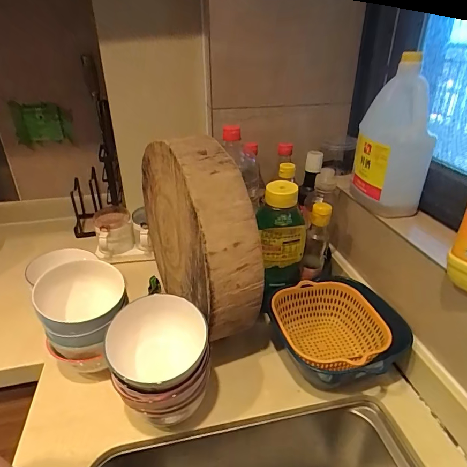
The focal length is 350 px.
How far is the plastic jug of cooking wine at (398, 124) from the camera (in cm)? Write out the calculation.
Edges: (411, 51), (383, 216)
True size ≈ 27.5 cm
Size in pixels = √((411 - 383)² + (216 - 51)²) = 167 px
Depth = focal length × true size / size in pixels = 350 × 27.5 / 167 = 57.6 cm
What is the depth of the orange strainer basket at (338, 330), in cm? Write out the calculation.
Edges: (279, 327), (388, 327)
True size ≈ 18.5 cm
Size in pixels = 388 - 279 = 109 px
Depth = focal length × true size / size in pixels = 350 × 18.5 / 109 = 59.4 cm
